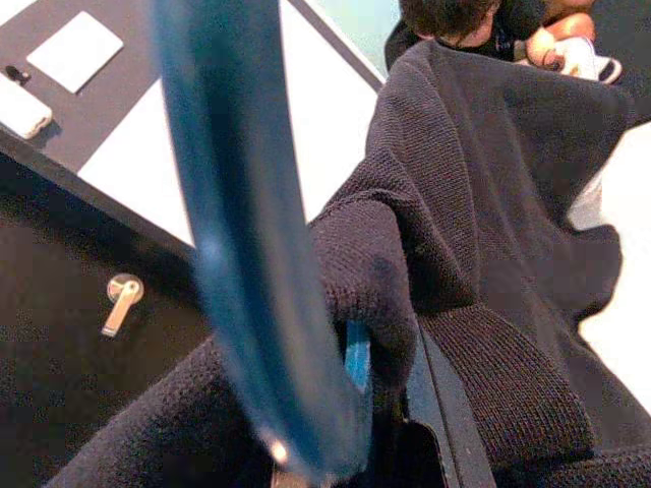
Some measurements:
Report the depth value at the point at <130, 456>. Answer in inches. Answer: 2.7
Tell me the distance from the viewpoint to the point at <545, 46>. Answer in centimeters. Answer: 94.8
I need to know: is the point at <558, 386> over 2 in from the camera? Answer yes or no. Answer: Yes.
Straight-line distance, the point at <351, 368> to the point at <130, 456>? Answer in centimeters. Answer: 4.1
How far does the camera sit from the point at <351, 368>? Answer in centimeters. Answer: 7.0
